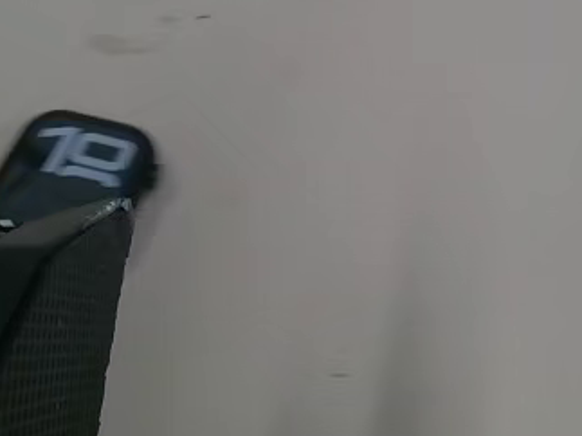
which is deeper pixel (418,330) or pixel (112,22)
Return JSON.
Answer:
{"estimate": "pixel (112,22)"}
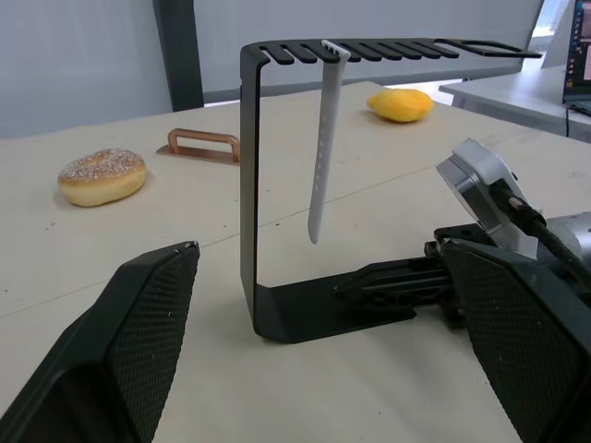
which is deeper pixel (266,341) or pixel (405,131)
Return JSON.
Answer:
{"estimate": "pixel (405,131)"}
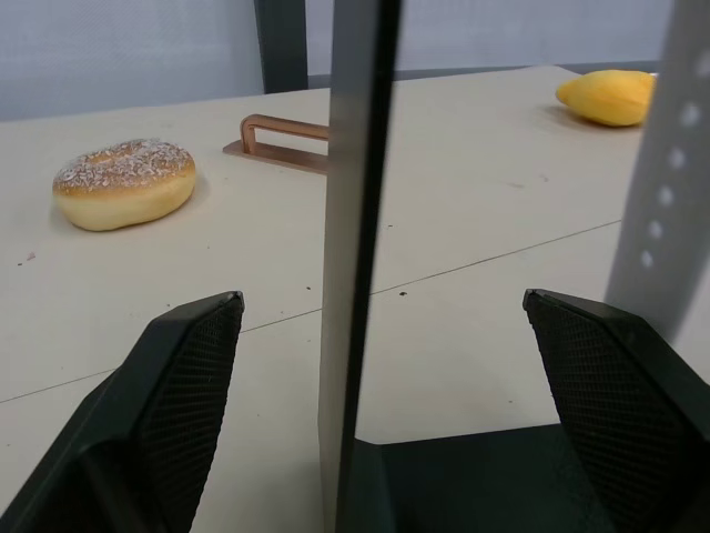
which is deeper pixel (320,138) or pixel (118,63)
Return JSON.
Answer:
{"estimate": "pixel (118,63)"}
